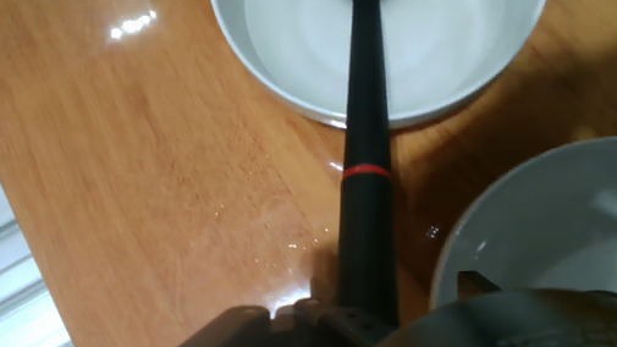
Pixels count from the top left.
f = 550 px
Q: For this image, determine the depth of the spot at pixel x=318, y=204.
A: 13.8 inches
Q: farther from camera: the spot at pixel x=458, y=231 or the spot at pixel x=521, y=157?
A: the spot at pixel x=521, y=157
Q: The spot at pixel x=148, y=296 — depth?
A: 13.8 inches
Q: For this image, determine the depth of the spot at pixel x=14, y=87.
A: 15.0 inches
